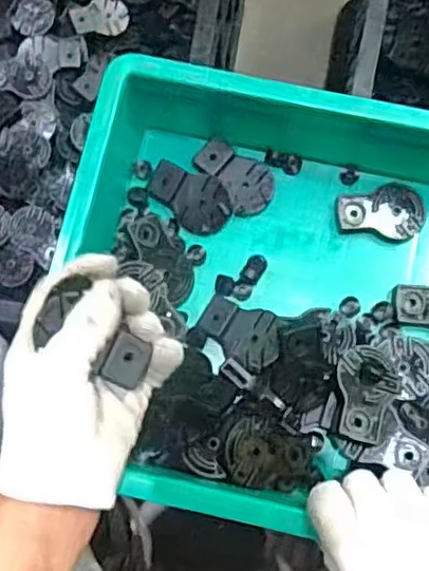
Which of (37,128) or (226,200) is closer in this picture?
(226,200)

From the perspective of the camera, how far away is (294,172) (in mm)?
481

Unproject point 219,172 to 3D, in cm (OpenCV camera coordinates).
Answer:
(0.3, -8.1, 47.2)

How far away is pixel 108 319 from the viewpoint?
1.116 ft

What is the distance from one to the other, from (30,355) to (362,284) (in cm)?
23.6

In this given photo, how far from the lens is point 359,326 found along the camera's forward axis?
0.453m

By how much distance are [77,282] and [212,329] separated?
12.1 centimetres

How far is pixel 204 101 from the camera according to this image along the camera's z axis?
1.499ft

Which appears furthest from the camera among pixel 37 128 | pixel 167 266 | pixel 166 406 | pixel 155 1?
pixel 155 1

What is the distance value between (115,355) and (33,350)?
0.043 meters

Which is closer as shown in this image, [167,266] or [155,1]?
[167,266]

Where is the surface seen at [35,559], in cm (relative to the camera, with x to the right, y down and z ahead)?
(-8.4, 12.9, 31.4)

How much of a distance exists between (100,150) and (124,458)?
0.187m

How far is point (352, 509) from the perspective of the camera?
1.169ft

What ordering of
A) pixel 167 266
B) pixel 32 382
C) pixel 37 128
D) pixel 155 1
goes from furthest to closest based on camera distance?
pixel 155 1, pixel 37 128, pixel 167 266, pixel 32 382

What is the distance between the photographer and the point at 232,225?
0.471 metres

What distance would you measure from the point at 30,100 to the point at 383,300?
0.387 meters

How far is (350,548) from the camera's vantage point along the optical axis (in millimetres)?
343

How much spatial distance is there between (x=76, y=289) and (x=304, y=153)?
0.211 m

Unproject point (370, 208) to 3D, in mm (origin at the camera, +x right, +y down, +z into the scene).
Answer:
(111, -55, 467)

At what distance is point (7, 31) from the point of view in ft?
2.075

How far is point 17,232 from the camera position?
618mm
